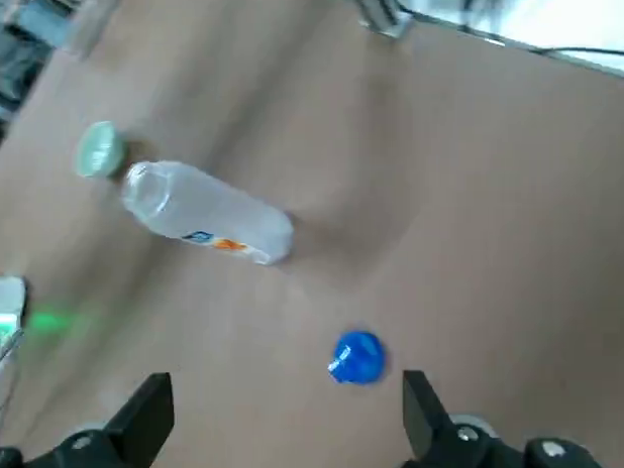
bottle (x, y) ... <206, 213>
